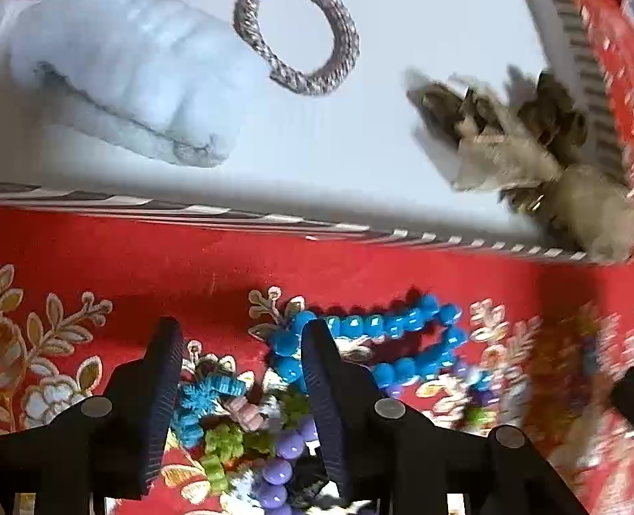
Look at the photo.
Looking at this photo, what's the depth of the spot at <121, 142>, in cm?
~12.2 centimetres
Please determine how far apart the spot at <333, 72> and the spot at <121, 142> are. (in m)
~0.090 metres
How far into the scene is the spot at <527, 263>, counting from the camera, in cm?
~19.6 centimetres
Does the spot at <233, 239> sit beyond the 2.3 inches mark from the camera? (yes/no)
Yes
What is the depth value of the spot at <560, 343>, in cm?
~20.4 centimetres
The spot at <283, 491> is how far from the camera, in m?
~0.117 metres
